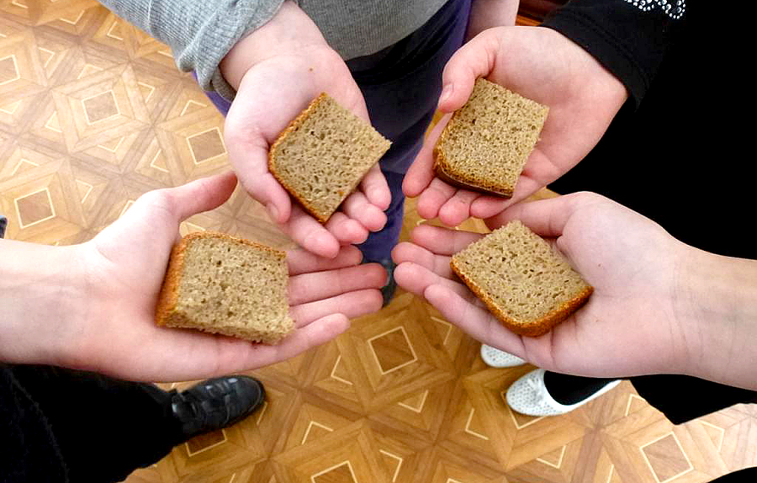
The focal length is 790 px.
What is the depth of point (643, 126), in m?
0.912
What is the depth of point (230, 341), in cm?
87.3
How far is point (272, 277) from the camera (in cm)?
91.2
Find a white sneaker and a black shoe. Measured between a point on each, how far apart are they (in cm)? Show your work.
White sneaker: at (540, 397), depth ≈ 120.7 cm
Black shoe: at (216, 404), depth ≈ 119.4 cm
Offset in the image plane ≈ 49.2 cm
Depth offset = 120.7 - 119.4 = 1.3 cm
Straight-line distance = √(offset in the image plane² + depth offset²) = √(49.2² + 1.3²) = 49.2 cm
